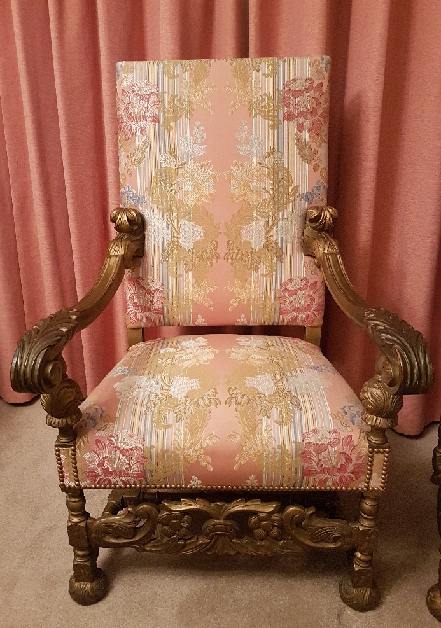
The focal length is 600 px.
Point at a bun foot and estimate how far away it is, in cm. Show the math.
Location: (359, 595)
Endpoints: (340, 586), (377, 603)
Apparent span = √((377 - 340)² + (603 - 586)²) = 41 px
True span ≈ 8.4 cm
Distance = focal length · true span / apparent span = 600 · 8.4 / 41 = 122.9 cm
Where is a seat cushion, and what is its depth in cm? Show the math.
Location: (223, 420)
Endpoints: (78, 422), (361, 420)
Apparent span = √((361 - 78)² + (422 - 420)²) = 283 px
True span ≈ 52.5 cm
Distance = focal length · true span / apparent span = 600 · 52.5 / 283 = 111.3 cm
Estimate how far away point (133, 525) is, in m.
1.180
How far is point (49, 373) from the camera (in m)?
1.033
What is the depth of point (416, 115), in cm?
156.5
